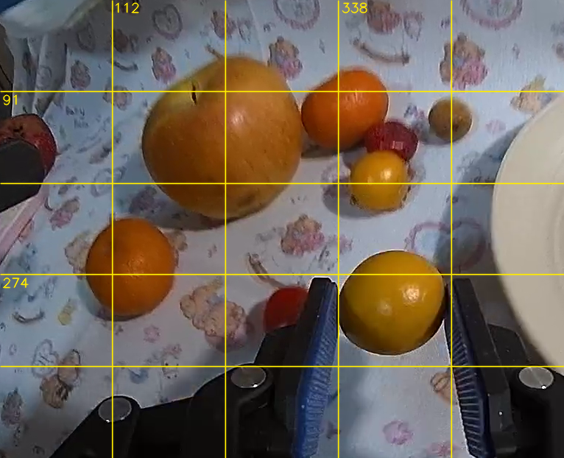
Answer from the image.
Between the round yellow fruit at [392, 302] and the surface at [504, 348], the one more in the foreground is the surface at [504, 348].
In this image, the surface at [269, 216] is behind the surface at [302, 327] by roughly 0.15 metres.
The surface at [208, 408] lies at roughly 0.08 metres from the camera.
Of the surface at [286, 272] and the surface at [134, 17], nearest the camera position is the surface at [286, 272].
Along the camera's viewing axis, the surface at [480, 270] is 0.18 metres out.
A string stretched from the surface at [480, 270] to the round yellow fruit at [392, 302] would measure 0.09 metres.
